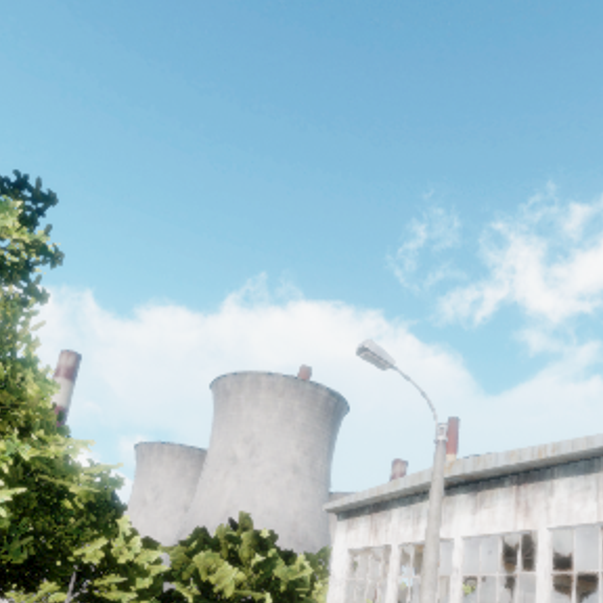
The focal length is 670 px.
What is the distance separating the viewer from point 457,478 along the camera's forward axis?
76.7 feet

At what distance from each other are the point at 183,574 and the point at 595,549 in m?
20.7

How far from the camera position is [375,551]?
1213 inches

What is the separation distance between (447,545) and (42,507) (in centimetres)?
2504

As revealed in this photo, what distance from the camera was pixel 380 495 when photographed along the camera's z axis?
88.9ft

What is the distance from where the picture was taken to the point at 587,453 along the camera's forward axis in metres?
18.4

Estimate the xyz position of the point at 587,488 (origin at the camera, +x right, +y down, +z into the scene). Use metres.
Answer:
(8.29, 5.51, 18.34)

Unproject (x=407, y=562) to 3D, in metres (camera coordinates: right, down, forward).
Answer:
(5.30, 13.14, 31.31)

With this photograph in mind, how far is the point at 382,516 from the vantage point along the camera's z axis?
27.5 meters

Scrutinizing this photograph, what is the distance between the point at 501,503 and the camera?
21242mm

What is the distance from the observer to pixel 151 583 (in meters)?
26.0

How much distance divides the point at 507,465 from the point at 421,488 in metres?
5.29

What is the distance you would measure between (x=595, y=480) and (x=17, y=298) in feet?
51.4

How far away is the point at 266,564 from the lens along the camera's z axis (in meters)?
31.1

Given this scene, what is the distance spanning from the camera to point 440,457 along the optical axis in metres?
14.7

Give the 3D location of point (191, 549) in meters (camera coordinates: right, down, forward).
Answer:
(-5.75, 13.23, 33.58)
